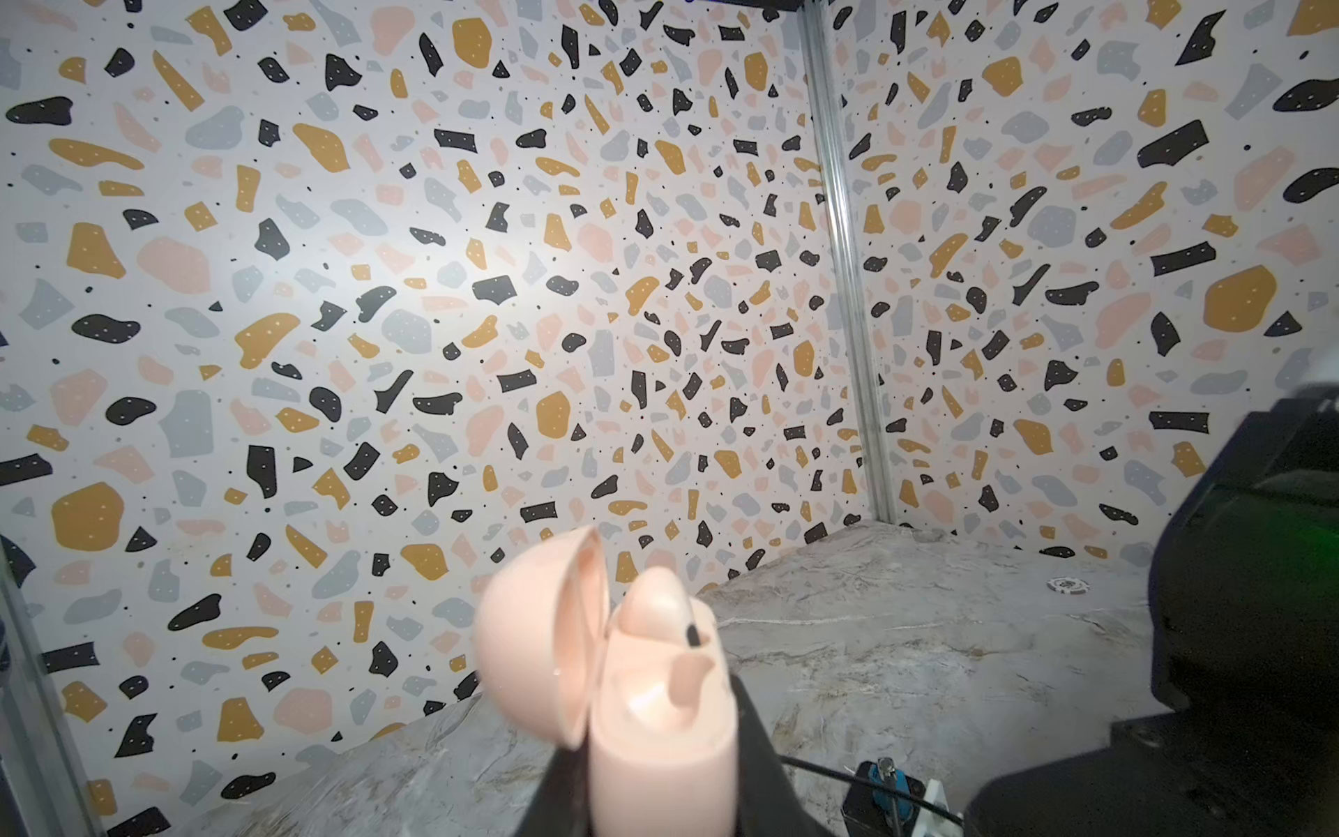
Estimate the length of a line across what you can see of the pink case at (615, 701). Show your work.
Physical span ~ 3.1 cm
Opposite edges: (560, 745), (716, 623)
Span in pixels = sqrt((716 - 560)**2 + (745 - 623)**2) = 198 px
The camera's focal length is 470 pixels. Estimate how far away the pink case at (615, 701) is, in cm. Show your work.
Distance from the camera = focal length * physical span / span in pixels = 470 * 3.1 / 198 = 7.4 cm
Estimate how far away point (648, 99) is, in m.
0.76
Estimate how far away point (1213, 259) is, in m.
0.54
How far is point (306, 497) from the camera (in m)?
0.58
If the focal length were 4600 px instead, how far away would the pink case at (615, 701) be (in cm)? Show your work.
Distance from the camera = focal length * physical span / span in pixels = 4600 * 3.1 / 198 = 72.0 cm
